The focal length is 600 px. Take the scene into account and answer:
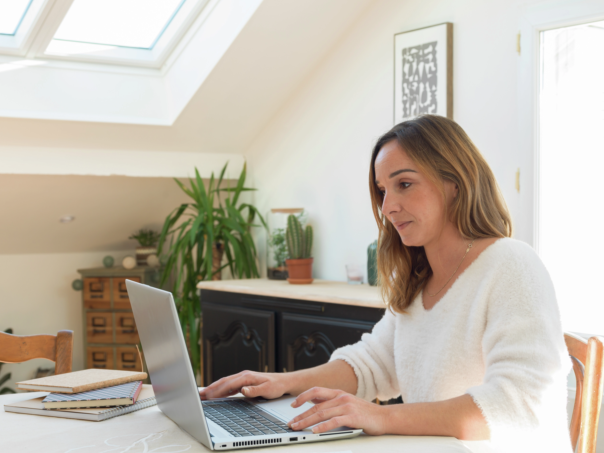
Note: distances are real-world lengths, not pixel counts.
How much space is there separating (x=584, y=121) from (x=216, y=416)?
6.02 ft

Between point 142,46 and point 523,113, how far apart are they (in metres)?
2.09

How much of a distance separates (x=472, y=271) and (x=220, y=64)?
6.88 ft

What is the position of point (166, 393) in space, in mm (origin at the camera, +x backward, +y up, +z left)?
(-1133, -315, 256)

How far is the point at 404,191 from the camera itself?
53.6 inches

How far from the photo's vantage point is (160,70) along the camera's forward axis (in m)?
3.39

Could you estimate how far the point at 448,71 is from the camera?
8.56ft

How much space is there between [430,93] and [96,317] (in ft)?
8.78

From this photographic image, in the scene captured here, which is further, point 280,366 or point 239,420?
point 280,366

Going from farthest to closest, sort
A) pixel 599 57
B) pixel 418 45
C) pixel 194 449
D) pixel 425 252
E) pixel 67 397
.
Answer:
pixel 418 45 → pixel 599 57 → pixel 425 252 → pixel 67 397 → pixel 194 449

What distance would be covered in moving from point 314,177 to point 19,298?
89.9 inches

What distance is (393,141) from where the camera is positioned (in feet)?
4.56

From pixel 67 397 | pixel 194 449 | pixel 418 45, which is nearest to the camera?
pixel 194 449

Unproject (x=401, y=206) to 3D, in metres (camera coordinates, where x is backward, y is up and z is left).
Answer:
(-1.36, 0.05, -0.23)

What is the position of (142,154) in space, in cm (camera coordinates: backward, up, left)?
(-346, 42, 92)

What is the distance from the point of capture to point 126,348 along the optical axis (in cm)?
403

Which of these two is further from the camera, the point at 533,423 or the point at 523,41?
the point at 523,41

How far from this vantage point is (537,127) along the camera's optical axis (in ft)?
7.69

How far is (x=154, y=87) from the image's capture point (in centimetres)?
336

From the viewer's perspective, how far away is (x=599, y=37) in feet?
7.23

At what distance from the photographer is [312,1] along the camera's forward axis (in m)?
2.82

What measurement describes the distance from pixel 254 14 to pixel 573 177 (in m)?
1.55

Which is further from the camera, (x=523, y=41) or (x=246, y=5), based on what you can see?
(x=246, y=5)
